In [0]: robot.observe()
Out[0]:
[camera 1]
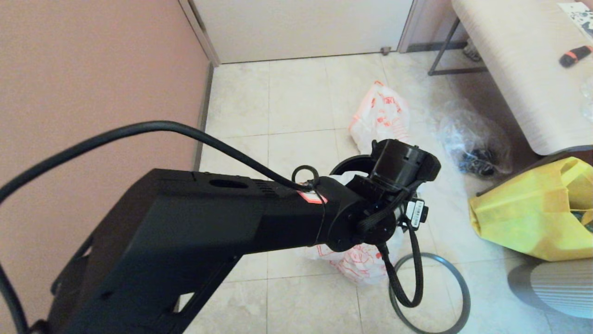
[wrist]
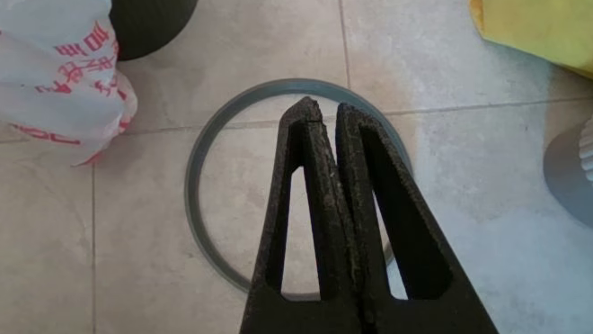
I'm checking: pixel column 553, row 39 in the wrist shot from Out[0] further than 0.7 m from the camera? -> nope
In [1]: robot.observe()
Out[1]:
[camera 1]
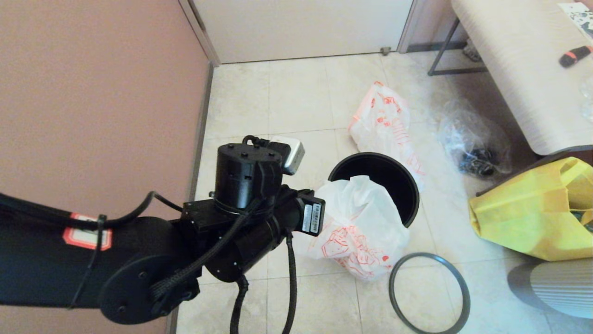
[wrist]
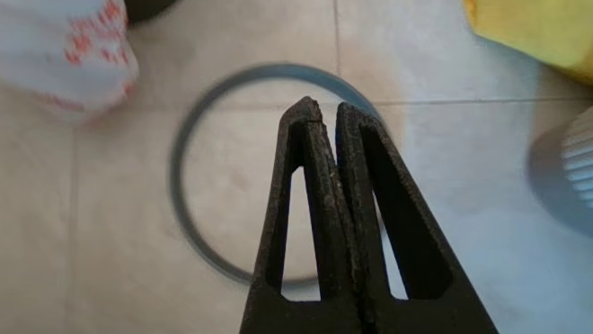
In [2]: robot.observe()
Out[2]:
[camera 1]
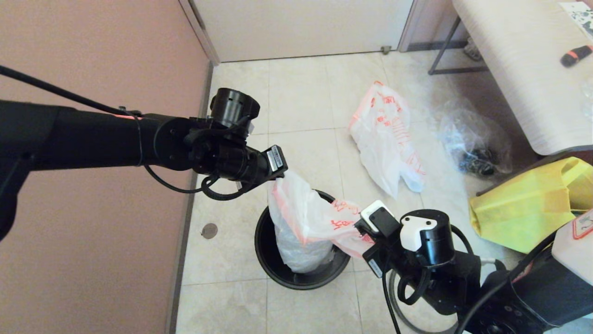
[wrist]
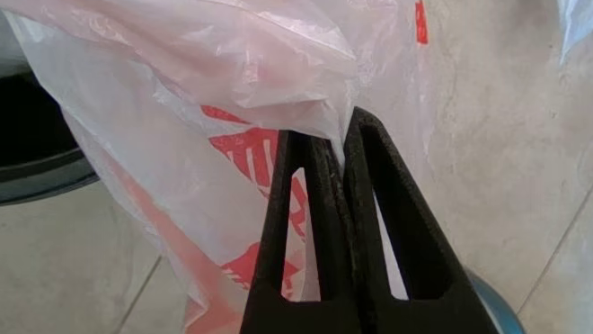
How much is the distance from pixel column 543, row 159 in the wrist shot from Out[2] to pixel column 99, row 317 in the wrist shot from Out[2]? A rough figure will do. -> 0.40 m
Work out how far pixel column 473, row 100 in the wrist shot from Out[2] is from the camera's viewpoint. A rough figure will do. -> 0.49 m
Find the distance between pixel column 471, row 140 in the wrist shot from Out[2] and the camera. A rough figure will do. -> 0.50 m
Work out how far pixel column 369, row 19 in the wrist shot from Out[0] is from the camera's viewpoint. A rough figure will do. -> 0.69 m
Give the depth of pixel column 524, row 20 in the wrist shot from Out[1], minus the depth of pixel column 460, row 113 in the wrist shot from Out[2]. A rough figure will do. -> 0.11 m
